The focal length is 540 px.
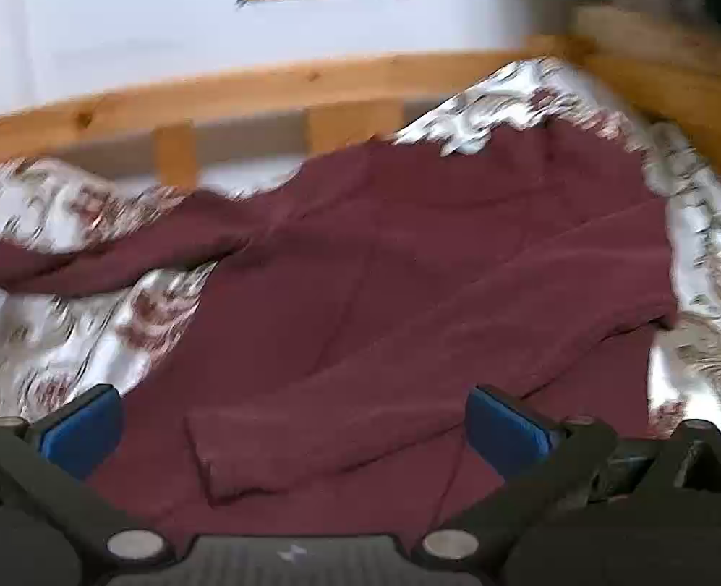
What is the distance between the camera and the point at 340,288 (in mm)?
416

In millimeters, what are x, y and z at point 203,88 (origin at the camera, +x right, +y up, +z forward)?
(-181, 240, 580)

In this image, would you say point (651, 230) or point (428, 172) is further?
point (428, 172)

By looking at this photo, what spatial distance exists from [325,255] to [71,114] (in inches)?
15.18

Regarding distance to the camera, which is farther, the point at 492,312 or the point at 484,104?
the point at 484,104

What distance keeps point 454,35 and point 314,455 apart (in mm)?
606

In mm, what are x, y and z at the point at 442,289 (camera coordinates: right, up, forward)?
(64, 3, 411)

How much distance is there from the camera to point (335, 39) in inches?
25.65

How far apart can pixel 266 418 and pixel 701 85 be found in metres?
0.517

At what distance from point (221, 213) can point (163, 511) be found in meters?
0.331

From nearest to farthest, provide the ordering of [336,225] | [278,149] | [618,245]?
1. [618,245]
2. [336,225]
3. [278,149]

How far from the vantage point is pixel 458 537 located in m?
0.061

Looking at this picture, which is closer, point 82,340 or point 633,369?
point 633,369

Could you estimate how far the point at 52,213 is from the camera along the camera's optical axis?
535mm

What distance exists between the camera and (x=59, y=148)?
1.900 ft

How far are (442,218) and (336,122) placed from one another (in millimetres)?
244

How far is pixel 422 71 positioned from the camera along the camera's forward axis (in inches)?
24.63

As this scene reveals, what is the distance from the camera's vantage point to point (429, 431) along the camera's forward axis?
1.027 ft

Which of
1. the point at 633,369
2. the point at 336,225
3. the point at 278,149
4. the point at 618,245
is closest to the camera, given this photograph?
the point at 633,369

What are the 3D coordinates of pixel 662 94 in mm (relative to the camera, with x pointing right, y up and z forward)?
(348, 214, 507)

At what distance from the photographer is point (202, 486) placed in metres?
0.294

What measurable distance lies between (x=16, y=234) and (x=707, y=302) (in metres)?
0.678

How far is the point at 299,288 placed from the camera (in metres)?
0.418
